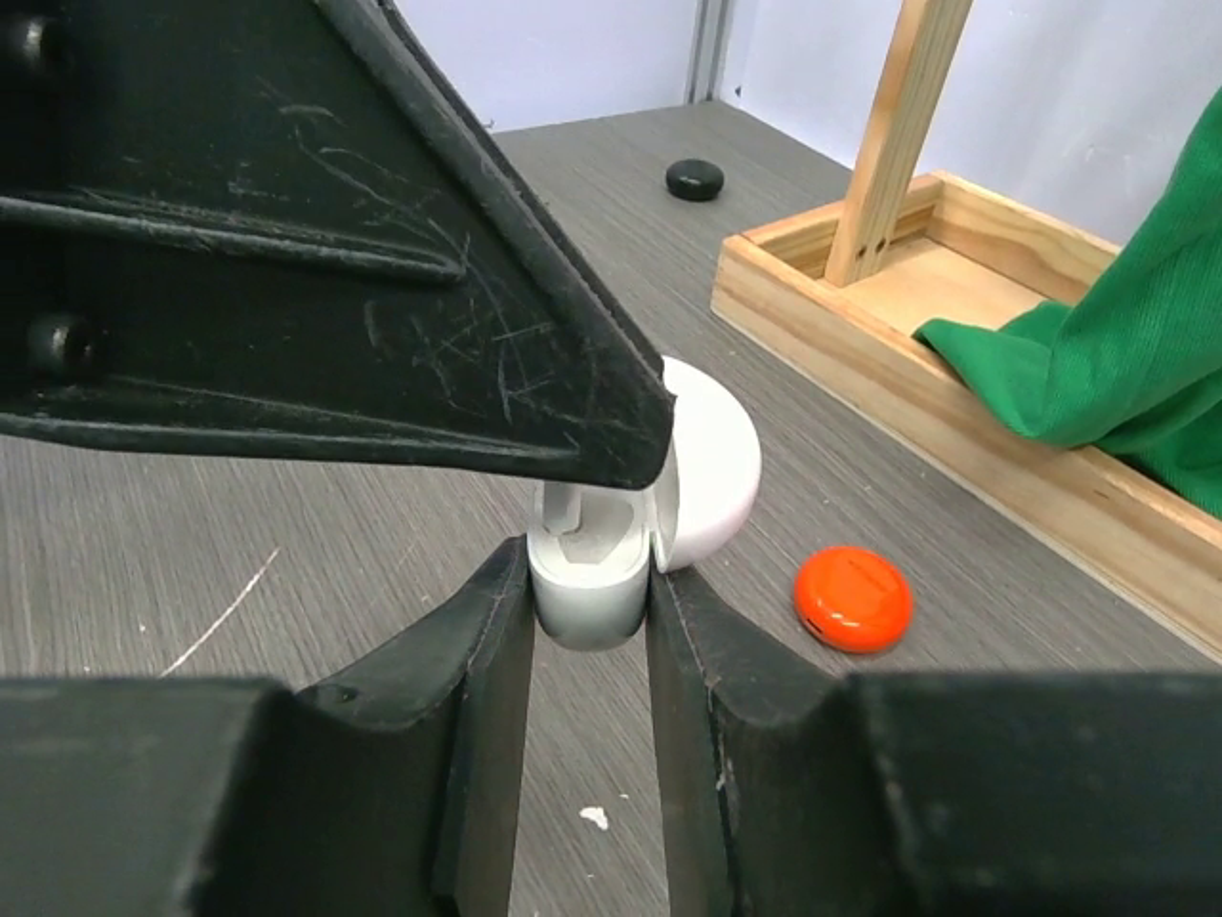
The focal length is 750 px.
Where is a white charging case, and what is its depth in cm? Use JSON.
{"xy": [592, 535], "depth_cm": 12.4}
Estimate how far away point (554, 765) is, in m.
0.274
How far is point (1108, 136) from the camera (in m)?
0.532
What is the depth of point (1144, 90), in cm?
50.6
